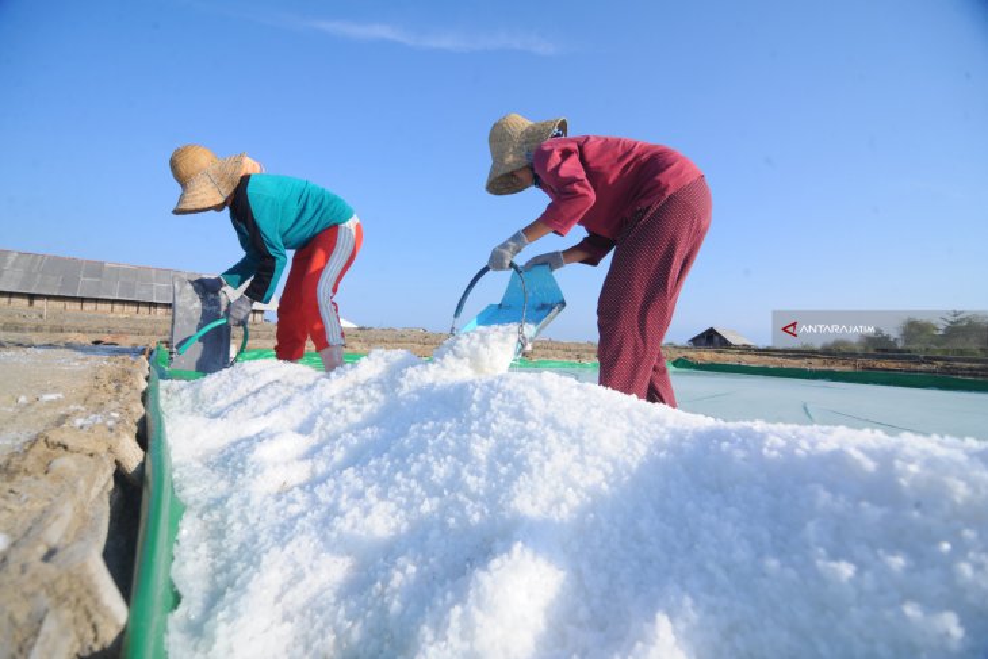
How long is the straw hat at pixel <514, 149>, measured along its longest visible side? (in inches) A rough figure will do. ~14in
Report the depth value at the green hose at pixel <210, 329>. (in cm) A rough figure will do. ~334cm
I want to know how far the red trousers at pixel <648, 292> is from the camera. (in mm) ~2017mm
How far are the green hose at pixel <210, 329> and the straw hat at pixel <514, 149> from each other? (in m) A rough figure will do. ~2.06m
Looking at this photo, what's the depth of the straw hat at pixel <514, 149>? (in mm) ~2311mm
